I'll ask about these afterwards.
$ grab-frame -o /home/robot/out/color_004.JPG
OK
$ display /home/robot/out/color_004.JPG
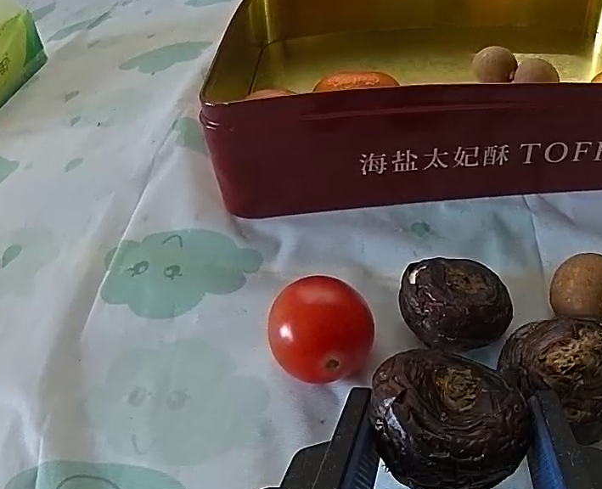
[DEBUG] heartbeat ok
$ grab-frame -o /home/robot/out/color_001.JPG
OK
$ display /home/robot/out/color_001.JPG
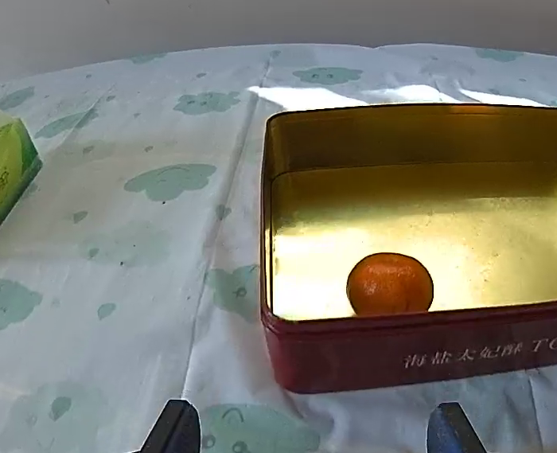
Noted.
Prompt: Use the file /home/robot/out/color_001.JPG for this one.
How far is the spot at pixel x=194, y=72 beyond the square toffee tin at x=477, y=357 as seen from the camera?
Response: 31.3 centimeters.

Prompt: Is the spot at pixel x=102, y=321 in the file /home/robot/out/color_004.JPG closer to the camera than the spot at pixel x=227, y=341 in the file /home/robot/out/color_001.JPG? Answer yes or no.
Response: Yes.

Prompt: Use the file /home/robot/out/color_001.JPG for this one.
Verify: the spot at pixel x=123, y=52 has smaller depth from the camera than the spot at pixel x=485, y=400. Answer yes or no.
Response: No.

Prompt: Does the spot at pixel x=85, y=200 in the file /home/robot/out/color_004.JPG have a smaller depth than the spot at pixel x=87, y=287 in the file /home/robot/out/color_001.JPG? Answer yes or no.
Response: Yes.

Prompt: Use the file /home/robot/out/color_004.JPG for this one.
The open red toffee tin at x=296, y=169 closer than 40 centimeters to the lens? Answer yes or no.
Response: Yes.

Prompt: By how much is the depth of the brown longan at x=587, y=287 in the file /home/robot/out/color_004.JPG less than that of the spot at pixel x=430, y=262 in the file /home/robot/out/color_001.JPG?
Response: 13.5 centimeters.

